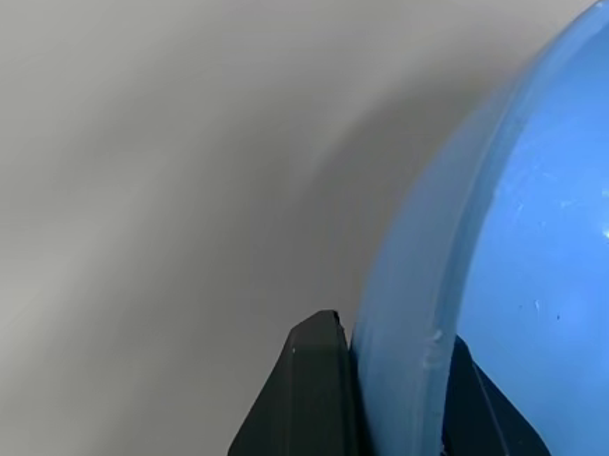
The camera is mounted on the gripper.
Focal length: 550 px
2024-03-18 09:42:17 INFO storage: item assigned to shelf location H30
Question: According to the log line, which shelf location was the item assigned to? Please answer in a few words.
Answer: Shelf location H30

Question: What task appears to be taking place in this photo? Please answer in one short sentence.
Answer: The gripper appears to be grasping a blue bowl by its edge.

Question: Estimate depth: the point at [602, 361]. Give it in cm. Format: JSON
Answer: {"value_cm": 13.9}

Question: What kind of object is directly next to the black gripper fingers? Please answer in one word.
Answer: Bowl

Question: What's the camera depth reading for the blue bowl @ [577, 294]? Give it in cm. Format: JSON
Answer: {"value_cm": 13.5}

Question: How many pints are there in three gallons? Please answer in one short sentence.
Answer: There are 24 pints in three gallons.

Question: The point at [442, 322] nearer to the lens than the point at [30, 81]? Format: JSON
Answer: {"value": true}

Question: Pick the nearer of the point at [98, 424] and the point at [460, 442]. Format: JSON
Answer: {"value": "point at [460, 442]"}

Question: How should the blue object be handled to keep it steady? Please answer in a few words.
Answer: Grip the rim firmly and keep it level.

